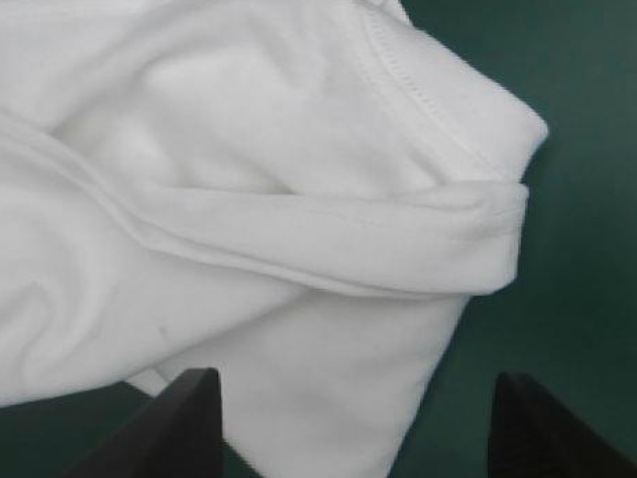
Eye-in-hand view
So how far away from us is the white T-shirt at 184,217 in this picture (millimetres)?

205

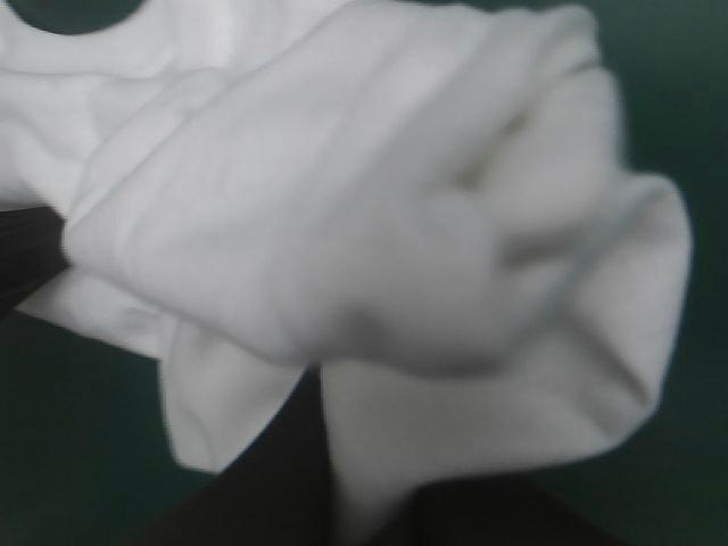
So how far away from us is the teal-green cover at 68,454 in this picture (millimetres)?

302

